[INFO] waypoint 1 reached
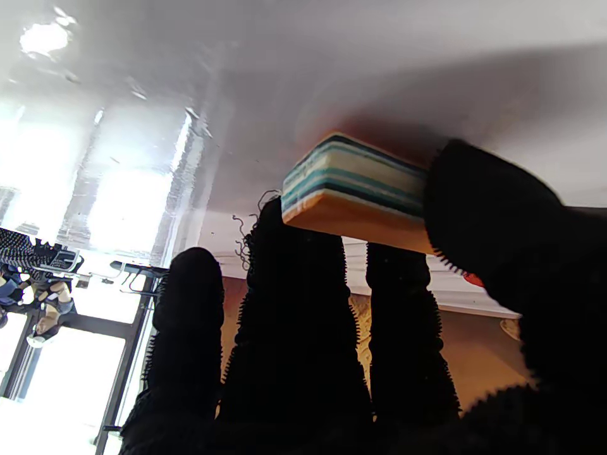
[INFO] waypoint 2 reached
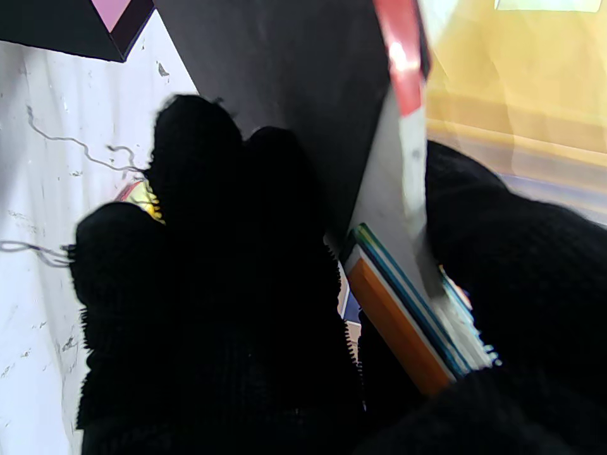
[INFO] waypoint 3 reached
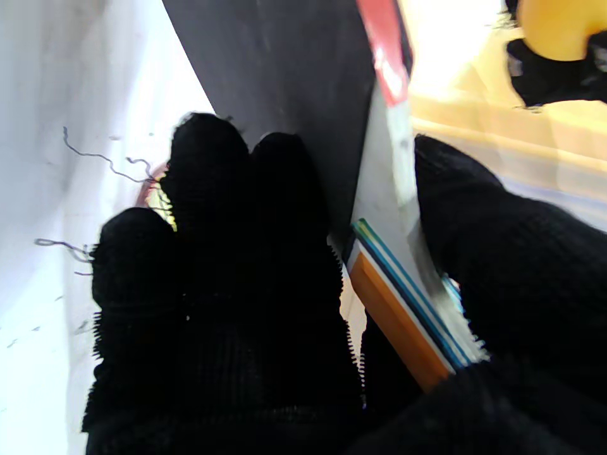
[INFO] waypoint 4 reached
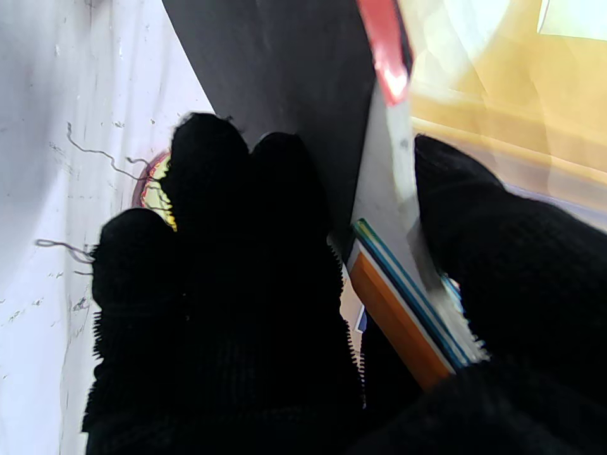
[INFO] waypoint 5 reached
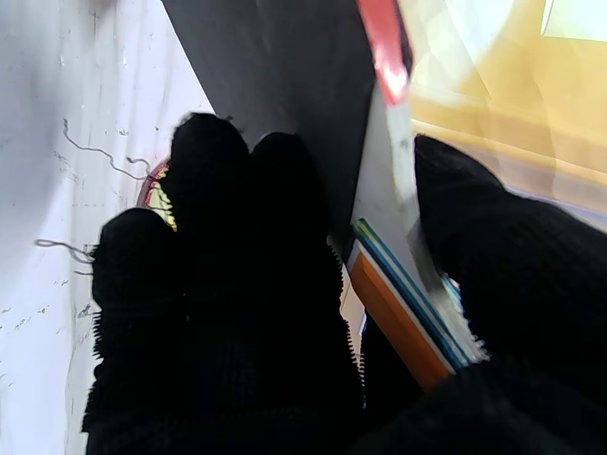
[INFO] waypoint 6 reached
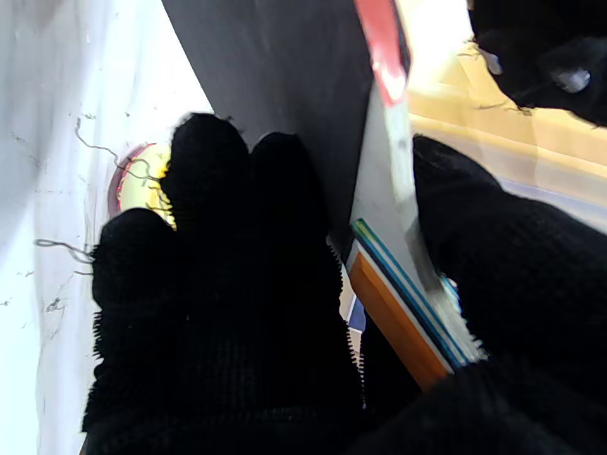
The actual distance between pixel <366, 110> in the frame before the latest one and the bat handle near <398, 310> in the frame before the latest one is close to 5.1 cm.
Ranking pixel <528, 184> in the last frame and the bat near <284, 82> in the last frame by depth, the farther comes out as pixel <528, 184> in the last frame.
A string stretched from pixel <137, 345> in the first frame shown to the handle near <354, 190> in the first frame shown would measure 358.9 cm.
